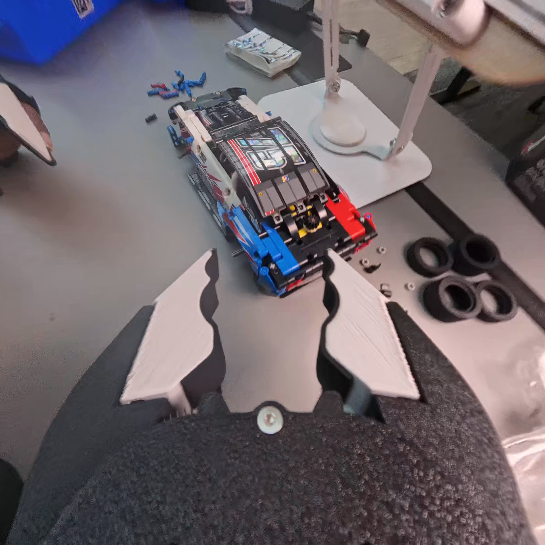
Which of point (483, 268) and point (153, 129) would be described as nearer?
point (483, 268)

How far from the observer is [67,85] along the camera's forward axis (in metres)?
0.326

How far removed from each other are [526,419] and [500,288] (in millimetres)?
117

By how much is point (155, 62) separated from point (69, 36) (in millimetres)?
139

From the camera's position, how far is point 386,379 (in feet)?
0.210

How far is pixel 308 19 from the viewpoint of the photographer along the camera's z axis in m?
0.431

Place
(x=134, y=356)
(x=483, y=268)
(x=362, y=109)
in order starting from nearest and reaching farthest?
1. (x=134, y=356)
2. (x=483, y=268)
3. (x=362, y=109)

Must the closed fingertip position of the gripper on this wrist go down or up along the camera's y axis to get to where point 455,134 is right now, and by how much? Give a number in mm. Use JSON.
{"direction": "up", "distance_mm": 189}

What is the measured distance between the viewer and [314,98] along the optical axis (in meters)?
0.343

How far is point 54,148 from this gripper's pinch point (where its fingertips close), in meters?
0.327

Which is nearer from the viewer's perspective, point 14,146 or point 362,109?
point 14,146

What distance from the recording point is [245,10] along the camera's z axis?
0.433 m

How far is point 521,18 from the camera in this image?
116 millimetres

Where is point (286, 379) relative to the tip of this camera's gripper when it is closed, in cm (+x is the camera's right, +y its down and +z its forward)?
(1.2, 10.8, 4.7)

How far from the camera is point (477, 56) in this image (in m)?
0.137

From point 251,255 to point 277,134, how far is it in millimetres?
119

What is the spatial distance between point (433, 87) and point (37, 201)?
7.239ft

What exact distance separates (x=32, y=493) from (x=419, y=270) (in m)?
0.287

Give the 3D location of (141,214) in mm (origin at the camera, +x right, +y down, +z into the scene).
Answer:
(-145, -64, 253)

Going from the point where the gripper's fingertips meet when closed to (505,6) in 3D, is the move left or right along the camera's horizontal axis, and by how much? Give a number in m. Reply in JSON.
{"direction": "right", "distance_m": 0.121}

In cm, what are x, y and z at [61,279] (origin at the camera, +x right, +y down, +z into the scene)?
(-20.2, 0.7, 21.9)

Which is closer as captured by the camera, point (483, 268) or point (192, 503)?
point (192, 503)

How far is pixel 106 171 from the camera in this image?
27.2 cm

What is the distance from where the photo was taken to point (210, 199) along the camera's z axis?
25.7 cm

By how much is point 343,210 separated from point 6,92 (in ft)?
0.939

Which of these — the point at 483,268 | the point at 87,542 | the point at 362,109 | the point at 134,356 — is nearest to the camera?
the point at 87,542

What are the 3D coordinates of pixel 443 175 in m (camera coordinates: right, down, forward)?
(0.228, -0.129, 0.305)
